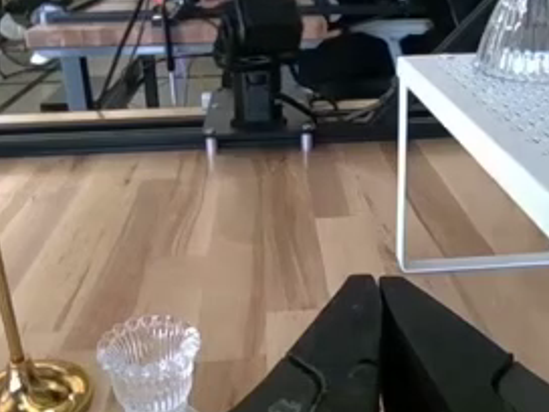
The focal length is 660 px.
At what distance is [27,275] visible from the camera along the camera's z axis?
0.51m

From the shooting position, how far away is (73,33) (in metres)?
1.83

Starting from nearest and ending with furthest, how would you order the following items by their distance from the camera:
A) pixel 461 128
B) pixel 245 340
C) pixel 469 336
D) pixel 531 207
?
1. pixel 469 336
2. pixel 531 207
3. pixel 461 128
4. pixel 245 340

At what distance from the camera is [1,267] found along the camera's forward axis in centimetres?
33.4

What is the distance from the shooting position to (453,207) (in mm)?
591

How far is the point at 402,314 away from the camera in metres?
0.09

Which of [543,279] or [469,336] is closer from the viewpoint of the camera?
[469,336]

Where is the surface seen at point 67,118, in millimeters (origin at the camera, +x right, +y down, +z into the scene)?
(-268, -115, 872)

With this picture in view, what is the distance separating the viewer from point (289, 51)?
0.74 metres

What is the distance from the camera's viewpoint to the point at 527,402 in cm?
6.3

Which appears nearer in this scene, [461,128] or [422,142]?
[461,128]

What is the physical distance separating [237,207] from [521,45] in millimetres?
325

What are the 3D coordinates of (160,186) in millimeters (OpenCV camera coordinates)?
(-114, -19, 671)

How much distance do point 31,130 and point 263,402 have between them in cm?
82.8

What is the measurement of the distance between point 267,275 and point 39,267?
0.595ft

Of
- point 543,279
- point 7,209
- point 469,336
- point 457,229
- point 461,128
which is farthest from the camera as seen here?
point 7,209

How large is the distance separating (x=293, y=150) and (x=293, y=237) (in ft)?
0.75

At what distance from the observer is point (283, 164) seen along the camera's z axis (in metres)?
0.72

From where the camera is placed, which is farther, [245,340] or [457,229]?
[457,229]

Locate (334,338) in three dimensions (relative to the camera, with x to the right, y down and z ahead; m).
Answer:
(0.008, 0.016, 0.081)

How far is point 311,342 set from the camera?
0.08 meters

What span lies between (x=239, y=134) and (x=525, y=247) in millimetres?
366

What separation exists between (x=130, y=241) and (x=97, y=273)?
57 millimetres
